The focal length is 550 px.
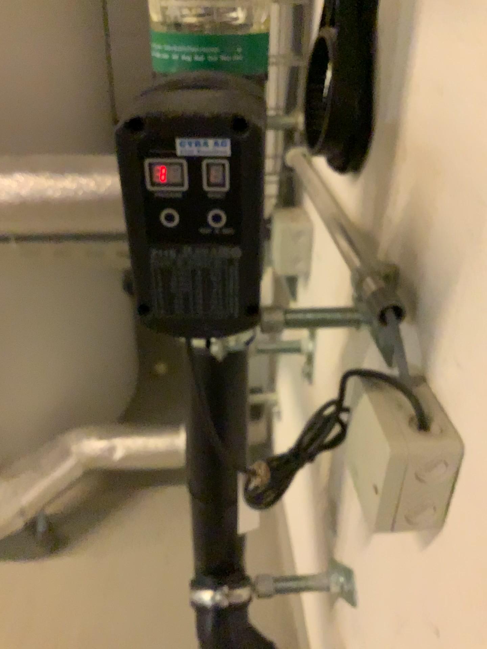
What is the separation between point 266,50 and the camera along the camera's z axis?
1.26 ft

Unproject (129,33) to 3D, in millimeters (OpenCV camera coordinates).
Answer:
(-382, -961, 1870)

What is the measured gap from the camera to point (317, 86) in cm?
62

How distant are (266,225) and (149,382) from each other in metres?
1.49

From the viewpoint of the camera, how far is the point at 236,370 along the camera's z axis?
1.62 feet

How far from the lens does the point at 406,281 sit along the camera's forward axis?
1.41ft

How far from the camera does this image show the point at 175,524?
4.11 ft

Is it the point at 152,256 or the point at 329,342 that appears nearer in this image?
the point at 152,256

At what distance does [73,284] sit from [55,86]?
0.41 m

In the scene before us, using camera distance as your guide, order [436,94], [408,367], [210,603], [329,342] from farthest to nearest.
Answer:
1. [329,342]
2. [210,603]
3. [408,367]
4. [436,94]

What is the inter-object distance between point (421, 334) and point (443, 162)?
0.12 metres

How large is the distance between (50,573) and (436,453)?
3.42 feet

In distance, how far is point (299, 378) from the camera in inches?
37.2

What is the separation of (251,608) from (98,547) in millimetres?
349

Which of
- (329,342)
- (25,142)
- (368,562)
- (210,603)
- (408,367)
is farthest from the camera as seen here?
(25,142)

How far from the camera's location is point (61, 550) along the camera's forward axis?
3.89 feet

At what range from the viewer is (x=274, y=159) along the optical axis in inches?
30.7

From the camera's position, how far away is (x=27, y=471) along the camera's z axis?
1.13 meters

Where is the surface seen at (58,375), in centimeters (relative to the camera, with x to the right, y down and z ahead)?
(-43, 13, 129)

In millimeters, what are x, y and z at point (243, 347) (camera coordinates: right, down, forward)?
(1, 28, 524)

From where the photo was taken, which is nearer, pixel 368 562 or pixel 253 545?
pixel 368 562

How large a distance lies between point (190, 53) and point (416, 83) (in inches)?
6.5
